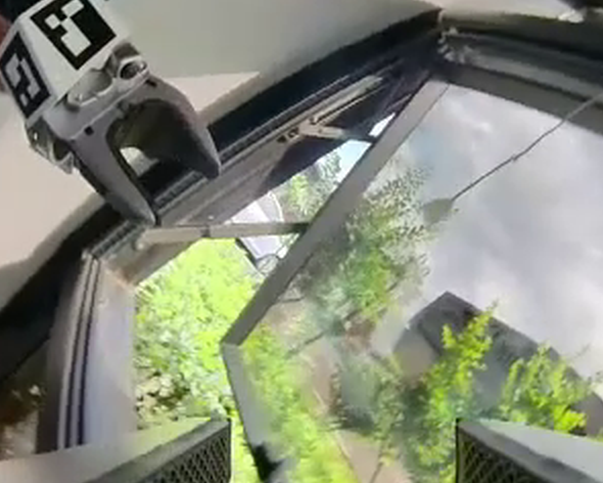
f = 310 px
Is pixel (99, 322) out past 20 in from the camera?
no

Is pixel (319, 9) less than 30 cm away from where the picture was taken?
no

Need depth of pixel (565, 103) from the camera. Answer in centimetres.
35.4 cm

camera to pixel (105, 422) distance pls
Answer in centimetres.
29.6 cm

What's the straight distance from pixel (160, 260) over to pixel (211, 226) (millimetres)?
120 mm

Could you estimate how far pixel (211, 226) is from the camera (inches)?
22.1 in

